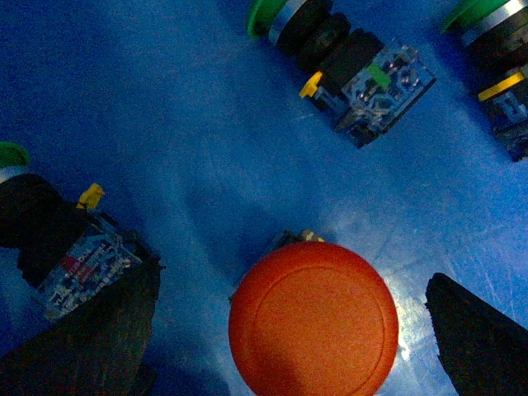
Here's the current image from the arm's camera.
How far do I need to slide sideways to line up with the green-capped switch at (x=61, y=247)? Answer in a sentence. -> To line the gripper up with the green-capped switch at (x=61, y=247), it needs to move 8.1 centimeters to the left.
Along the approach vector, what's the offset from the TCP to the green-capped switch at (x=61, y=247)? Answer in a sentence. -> Ignoring sideways offset, the green-capped switch at (x=61, y=247) is ahead of the fingertips along the gripper's pointing direction by 1.5 centimeters.
